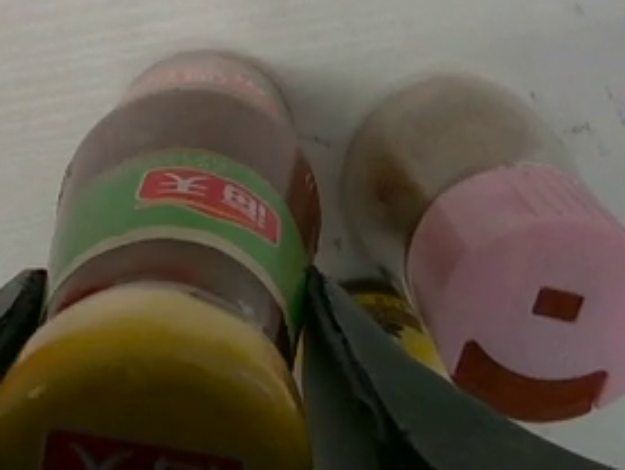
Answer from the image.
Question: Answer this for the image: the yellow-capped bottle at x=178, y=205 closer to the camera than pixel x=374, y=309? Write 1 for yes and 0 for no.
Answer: 1

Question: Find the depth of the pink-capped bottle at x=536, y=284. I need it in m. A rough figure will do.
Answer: ~0.18 metres.

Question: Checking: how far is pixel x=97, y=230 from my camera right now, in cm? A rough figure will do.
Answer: ~12 centimetres.

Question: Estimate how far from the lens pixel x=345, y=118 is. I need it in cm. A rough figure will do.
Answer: ~28 centimetres.

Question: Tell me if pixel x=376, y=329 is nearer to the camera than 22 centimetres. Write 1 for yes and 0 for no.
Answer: 1

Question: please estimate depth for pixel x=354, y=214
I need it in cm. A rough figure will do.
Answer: ~28 centimetres.

